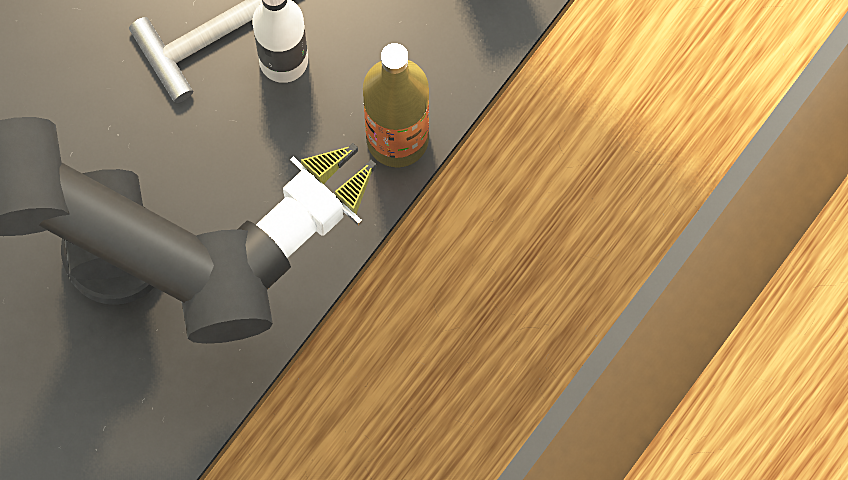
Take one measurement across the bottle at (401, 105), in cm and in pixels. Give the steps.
Physical size ~ 7.3 cm
Opposite edges: (364, 105), (428, 105)
Apparent size = 428 - 364 = 64 px
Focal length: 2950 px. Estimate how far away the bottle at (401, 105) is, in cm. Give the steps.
Depth = focal length * physical size / apparent size = 2950 * 7.3 / 64 = 336.5 cm
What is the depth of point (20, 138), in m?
3.139
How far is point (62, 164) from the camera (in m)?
3.178
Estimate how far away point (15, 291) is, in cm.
351.9
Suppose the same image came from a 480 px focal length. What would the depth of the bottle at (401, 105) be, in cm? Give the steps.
Depth = focal length * physical size / apparent size = 480 * 7.3 / 64 = 54.8 cm
